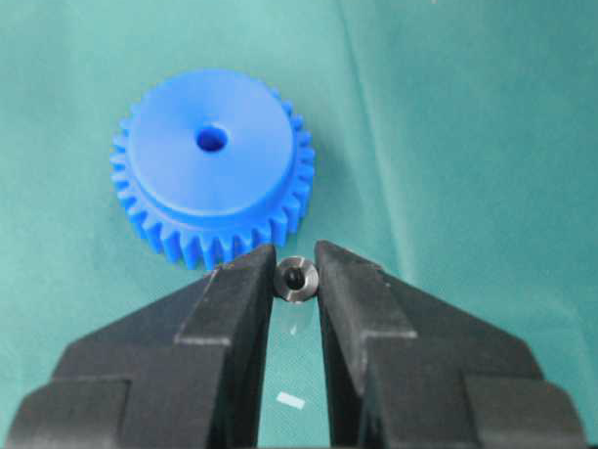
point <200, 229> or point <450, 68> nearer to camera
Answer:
Looks like point <200, 229>.
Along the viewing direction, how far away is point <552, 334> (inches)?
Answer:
11.1 inches or so.
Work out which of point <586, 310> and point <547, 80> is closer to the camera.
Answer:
That would be point <586, 310>.
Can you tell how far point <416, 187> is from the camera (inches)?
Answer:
Somewhere near 12.3 inches.
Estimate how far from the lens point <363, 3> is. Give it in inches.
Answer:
Its depth is about 13.8 inches.
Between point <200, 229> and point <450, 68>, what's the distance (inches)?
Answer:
Approximately 6.9 inches.
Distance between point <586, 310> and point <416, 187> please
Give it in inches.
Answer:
Looks like 3.7 inches.
